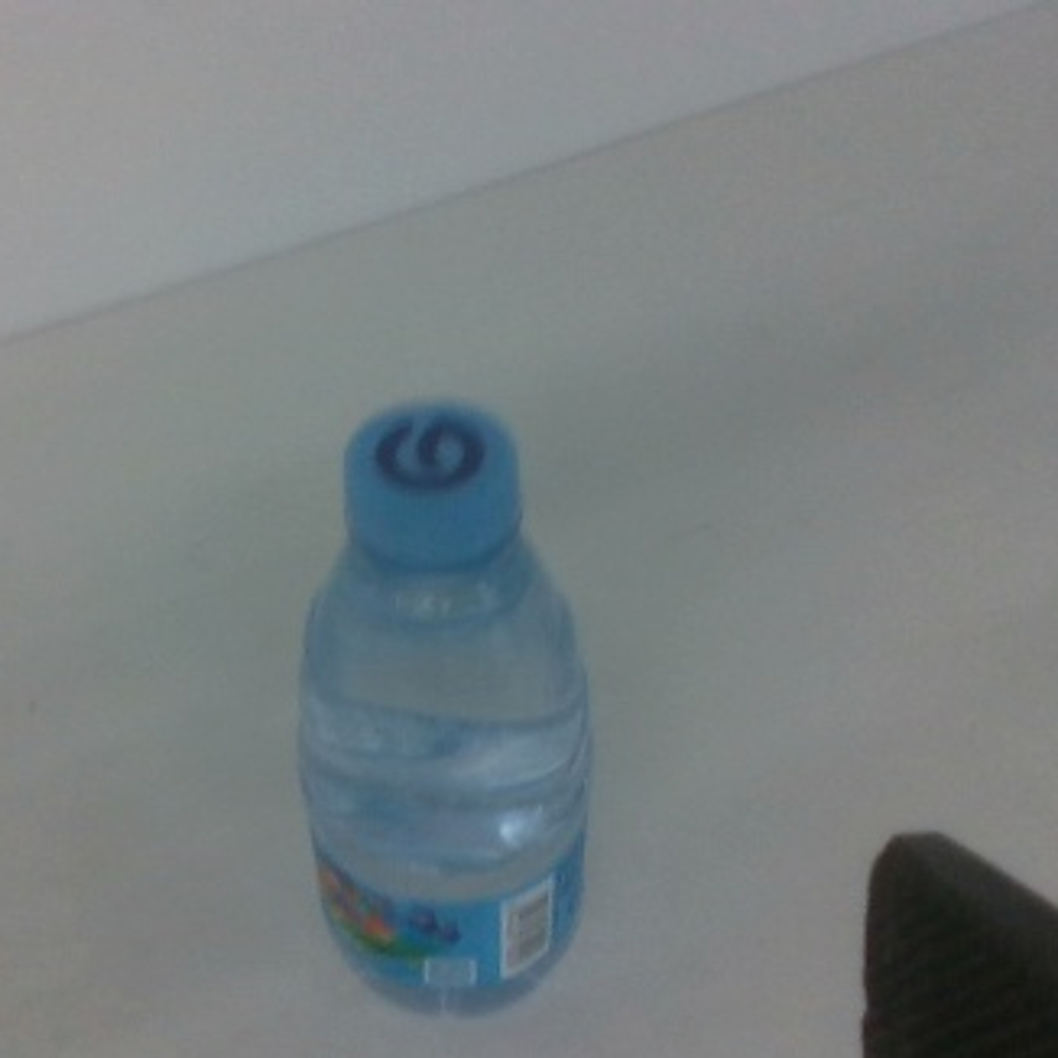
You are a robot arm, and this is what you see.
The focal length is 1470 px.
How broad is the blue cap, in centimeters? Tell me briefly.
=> Close to 3.3 cm.
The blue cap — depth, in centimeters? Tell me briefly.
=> 28.2 cm.
